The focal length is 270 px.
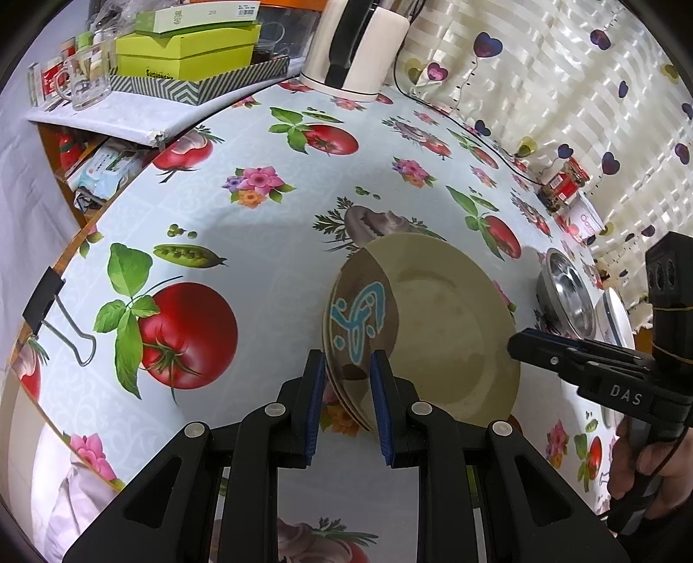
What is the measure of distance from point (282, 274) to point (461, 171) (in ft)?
1.040

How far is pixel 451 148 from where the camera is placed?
1.243 ft

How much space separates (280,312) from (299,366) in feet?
0.116

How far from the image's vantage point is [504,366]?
6.50 inches

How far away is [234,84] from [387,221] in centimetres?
31.2

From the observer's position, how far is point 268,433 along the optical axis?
6.7cm

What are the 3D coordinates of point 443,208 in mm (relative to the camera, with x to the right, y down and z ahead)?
(110, -92, 272)

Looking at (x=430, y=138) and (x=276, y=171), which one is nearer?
(x=276, y=171)

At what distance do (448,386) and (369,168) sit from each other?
0.738 ft

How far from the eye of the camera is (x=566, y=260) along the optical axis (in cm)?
26.6

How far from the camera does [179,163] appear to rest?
0.191 metres

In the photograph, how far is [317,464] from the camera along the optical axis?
127 mm

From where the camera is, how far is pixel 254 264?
0.565 ft

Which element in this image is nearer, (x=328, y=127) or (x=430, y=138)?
(x=328, y=127)

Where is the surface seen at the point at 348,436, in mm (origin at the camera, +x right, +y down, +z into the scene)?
(2, 85, 139)

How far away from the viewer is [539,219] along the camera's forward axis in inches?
15.25

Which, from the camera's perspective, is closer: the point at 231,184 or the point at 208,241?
the point at 208,241

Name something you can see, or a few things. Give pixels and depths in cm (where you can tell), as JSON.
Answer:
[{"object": "top plate", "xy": [359, 320], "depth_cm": 14.1}, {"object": "steel bowl", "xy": [568, 290], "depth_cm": 27.1}, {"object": "white kettle", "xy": [355, 47]}, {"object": "tablecloth", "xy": [225, 225], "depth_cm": 17.8}]
